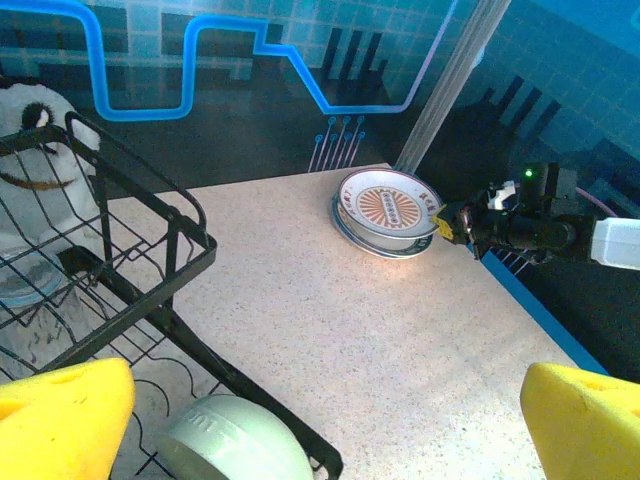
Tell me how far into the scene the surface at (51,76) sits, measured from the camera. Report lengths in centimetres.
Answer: approximately 46.7 centimetres
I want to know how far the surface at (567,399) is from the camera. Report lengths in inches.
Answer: approximately 3.0 inches
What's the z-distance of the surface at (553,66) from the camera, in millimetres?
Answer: approximately 671 millimetres
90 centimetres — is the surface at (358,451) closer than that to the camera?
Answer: yes
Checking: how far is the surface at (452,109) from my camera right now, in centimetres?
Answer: approximately 85.2 centimetres
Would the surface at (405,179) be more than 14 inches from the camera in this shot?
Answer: yes
